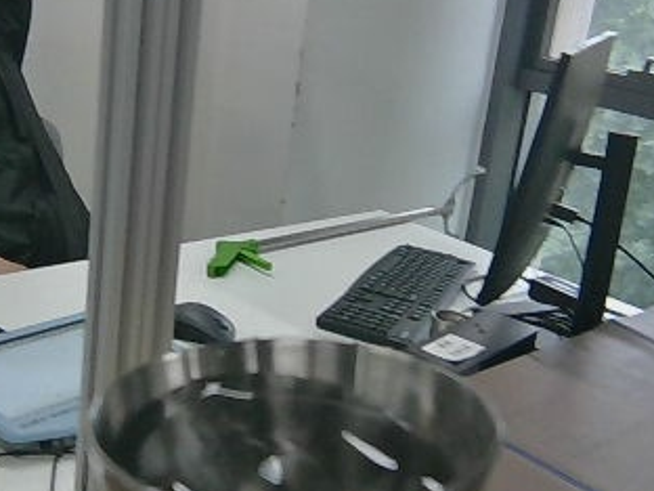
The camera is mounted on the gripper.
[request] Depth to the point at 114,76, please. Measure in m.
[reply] 0.61 m
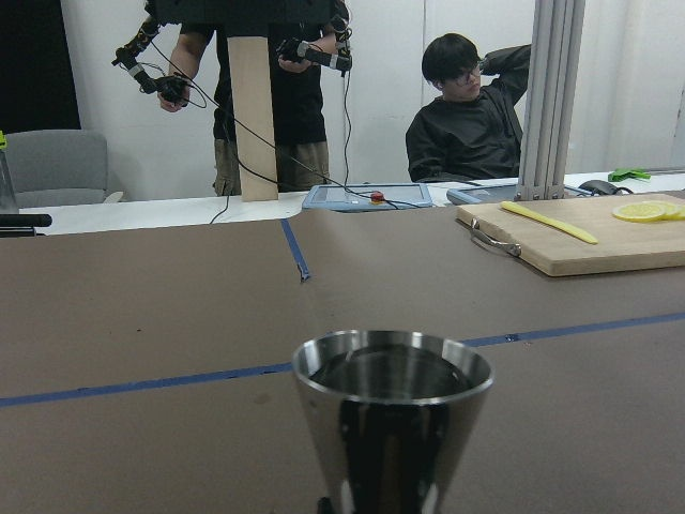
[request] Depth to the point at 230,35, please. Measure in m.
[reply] 1.18 m
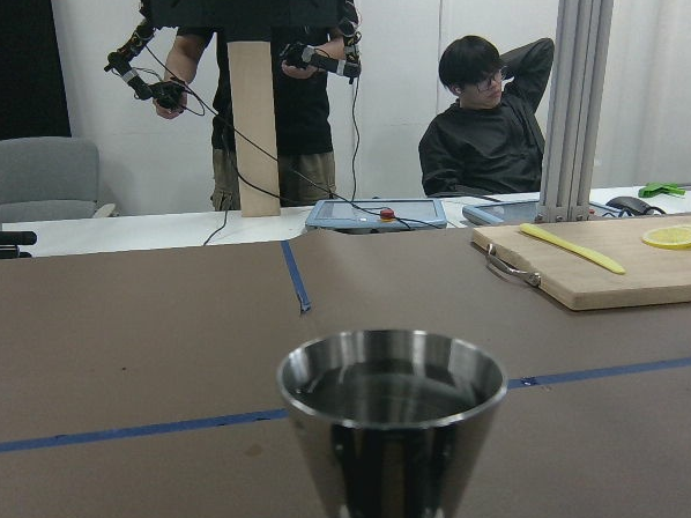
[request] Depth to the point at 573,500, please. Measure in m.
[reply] 0.26 m
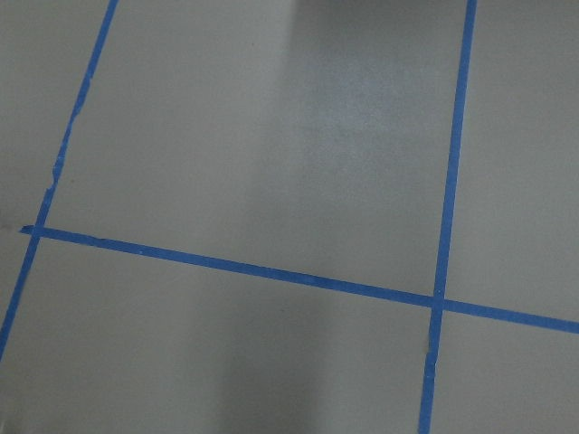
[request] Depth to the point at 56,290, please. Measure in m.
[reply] 0.41 m
